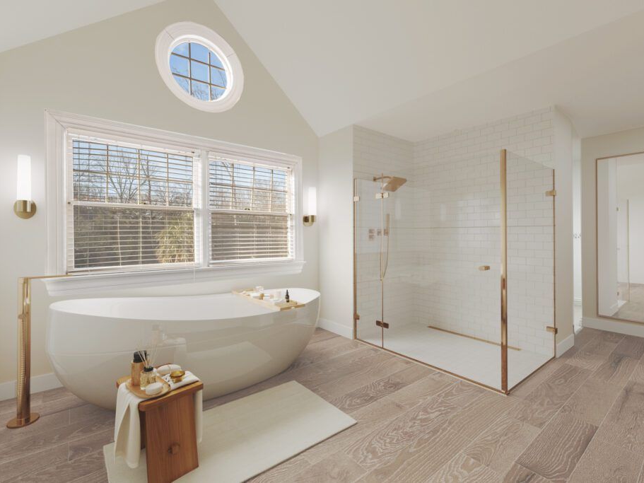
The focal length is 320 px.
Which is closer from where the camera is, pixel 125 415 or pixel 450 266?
pixel 125 415

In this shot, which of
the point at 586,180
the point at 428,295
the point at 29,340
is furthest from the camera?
the point at 586,180

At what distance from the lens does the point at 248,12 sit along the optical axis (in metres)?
3.31

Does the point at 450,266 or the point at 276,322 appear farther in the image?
the point at 450,266

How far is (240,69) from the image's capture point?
3.62 metres

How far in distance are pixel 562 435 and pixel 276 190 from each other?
347 cm

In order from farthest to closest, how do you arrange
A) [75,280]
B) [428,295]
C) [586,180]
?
[586,180] → [428,295] → [75,280]

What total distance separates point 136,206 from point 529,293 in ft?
12.9

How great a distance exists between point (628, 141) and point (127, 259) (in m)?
5.81

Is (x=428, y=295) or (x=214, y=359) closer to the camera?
(x=214, y=359)

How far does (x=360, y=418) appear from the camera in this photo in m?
2.18

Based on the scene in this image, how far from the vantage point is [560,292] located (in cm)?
326

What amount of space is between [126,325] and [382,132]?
3.39 meters

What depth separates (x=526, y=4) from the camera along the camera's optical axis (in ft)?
6.66

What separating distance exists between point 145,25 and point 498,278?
397 cm

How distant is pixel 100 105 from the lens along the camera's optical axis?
2.85 meters

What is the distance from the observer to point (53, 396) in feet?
8.60

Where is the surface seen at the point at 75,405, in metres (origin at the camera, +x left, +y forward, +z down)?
(1.83, 2.48, 1.22)

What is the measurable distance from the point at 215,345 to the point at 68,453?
0.94 metres

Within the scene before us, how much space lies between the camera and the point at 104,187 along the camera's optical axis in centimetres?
297

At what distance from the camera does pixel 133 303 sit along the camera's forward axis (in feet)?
9.66

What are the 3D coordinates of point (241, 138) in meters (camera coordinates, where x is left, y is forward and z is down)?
(0.89, 3.63, -1.16)

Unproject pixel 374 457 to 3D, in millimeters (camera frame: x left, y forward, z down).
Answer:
(-302, 1797, 1224)
